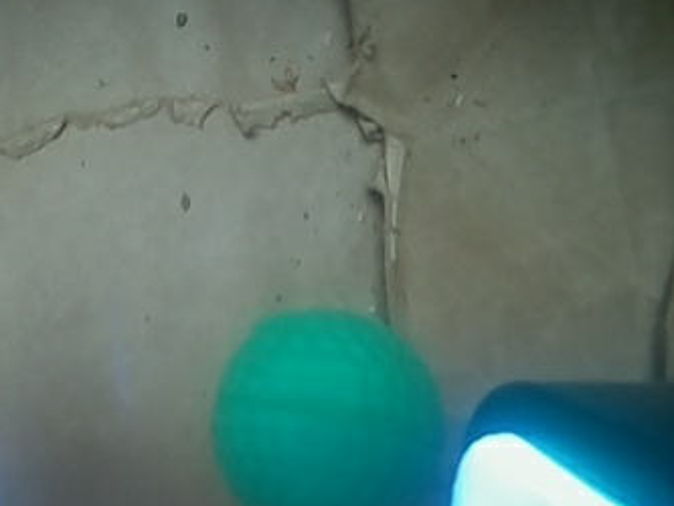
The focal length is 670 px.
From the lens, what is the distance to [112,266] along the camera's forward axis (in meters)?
0.13

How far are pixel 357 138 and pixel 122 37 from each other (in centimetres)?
5.2

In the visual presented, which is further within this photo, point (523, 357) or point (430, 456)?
point (523, 357)

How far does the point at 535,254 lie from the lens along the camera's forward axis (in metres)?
0.15

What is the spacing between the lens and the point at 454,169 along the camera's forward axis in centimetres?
14.5

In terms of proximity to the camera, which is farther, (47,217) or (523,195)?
(523,195)

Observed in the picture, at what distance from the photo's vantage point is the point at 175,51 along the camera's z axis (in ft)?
0.42

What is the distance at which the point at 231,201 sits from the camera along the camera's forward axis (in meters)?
0.14

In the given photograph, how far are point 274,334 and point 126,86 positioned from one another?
5.7 centimetres

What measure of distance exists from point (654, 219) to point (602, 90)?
0.03m

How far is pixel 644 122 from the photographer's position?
0.15 metres

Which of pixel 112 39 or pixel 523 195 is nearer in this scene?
pixel 112 39

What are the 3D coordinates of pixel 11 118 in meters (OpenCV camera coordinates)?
(-0.062, -0.026, 0.120)

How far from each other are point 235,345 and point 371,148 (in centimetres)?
4.9

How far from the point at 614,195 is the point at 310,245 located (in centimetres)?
6.6

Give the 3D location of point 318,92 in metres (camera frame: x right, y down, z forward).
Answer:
(-0.003, -0.032, 0.136)

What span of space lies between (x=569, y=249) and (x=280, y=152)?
6.5 cm

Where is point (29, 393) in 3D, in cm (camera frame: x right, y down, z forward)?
(-6.0, 2.8, 12.4)

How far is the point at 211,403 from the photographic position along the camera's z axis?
0.447 feet

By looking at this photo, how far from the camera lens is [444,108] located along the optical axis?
14.3cm

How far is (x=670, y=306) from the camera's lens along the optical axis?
152 mm
